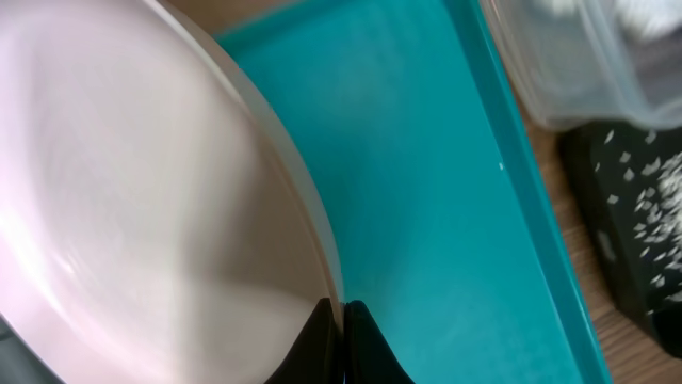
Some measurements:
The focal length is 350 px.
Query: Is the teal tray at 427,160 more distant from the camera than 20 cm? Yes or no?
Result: Yes.
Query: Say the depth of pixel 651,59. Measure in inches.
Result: 9.5 in.
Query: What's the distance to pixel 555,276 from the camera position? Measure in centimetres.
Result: 26.7 cm.
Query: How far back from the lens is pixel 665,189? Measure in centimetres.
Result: 26.3 cm.
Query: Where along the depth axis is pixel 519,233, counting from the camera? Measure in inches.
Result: 10.6 in.
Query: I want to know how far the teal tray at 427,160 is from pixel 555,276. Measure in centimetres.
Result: 13.5 cm.
